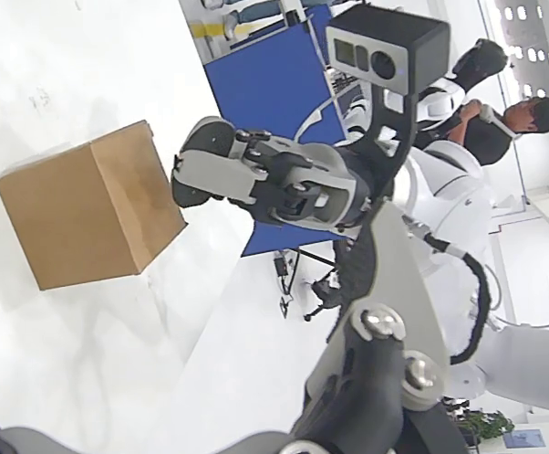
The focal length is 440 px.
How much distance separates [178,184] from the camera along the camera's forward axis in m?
0.27

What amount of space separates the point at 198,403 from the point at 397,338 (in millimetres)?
1967

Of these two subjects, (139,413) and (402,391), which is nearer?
(402,391)

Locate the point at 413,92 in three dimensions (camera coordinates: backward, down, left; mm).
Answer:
(-273, -77, -77)

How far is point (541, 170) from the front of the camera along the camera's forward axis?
606.2 centimetres

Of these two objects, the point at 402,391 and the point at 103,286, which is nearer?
the point at 402,391

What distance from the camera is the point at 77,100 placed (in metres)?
0.34

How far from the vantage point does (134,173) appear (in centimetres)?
25.9

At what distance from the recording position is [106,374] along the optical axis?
1.038 feet

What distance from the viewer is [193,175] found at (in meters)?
0.26

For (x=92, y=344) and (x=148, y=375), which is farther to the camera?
(x=148, y=375)

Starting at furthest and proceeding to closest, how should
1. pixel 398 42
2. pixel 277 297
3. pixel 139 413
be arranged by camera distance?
pixel 277 297 → pixel 139 413 → pixel 398 42

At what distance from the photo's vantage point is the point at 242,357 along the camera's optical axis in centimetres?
242.2

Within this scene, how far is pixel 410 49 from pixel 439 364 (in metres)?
0.20

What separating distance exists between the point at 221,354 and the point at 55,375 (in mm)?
1991

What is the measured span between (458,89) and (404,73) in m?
2.38

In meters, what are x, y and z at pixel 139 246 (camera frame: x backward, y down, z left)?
(-0.254, 0.012, 0.078)

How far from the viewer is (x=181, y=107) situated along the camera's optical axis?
1.825 ft

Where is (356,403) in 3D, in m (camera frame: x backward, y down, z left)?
(-0.075, 0.027, -0.012)

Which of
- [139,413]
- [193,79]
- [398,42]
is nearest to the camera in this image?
[398,42]

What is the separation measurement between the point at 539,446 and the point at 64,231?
595.7 centimetres

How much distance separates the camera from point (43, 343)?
0.26 m

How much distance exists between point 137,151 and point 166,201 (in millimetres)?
43
